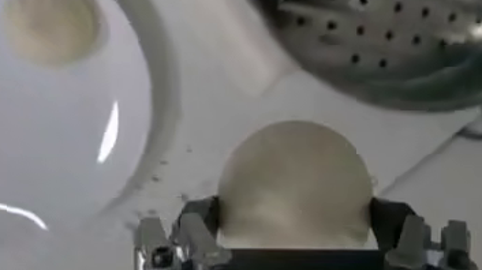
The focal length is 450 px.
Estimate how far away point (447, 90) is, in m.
0.33
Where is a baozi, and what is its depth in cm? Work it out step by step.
Pixel: (295, 184)
Endpoints: (219, 184), (372, 184)
Size in pixels = 372 - 219 = 153 px
Physical size: about 7.7 cm
Depth = focal length * physical size / size in pixels = 450 * 7.7 / 153 = 22.6 cm
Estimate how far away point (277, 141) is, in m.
0.23
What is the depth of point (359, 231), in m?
0.22
